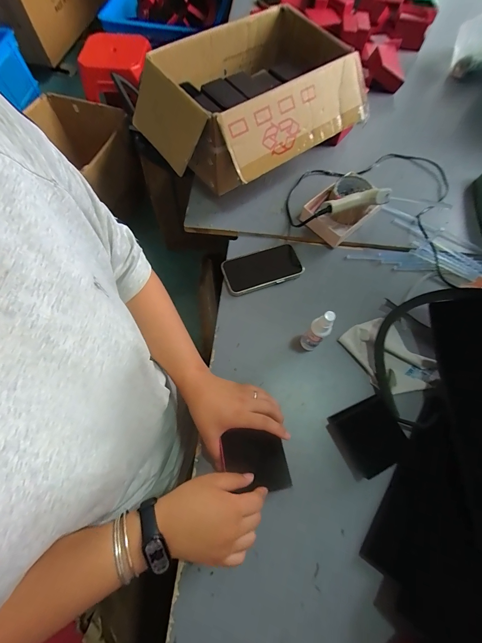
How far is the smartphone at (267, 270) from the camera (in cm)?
53.4
